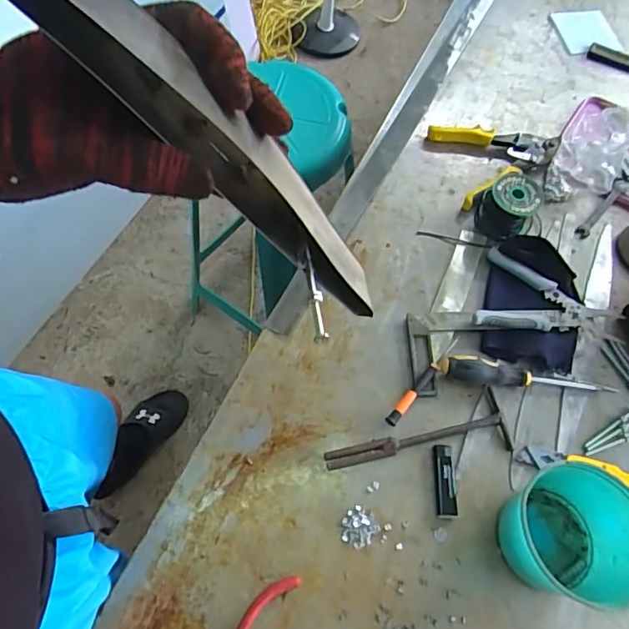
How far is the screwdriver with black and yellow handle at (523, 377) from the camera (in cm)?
65.4
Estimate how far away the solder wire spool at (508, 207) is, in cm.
75.1
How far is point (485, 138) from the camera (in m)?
0.820
